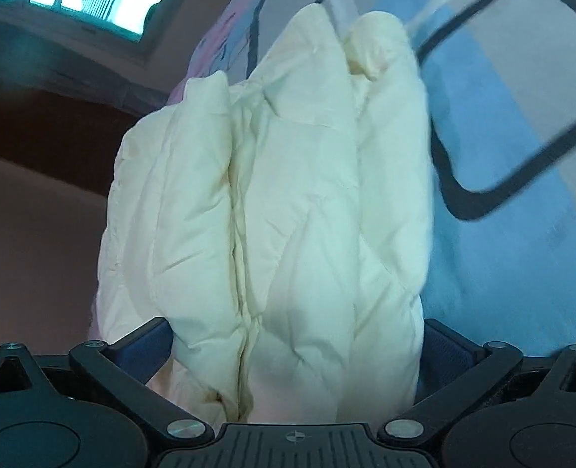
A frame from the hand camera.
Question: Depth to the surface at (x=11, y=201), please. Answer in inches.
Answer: 83.3 inches.

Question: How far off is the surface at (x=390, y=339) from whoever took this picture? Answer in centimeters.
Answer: 11.1 centimeters.

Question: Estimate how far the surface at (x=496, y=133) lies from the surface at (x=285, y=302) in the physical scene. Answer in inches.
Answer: 4.1 inches.

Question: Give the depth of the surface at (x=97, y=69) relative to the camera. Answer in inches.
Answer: 70.9 inches.

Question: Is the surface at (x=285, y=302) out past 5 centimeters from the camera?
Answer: Yep.

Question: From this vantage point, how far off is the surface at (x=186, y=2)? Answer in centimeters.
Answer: 164.4 centimeters.

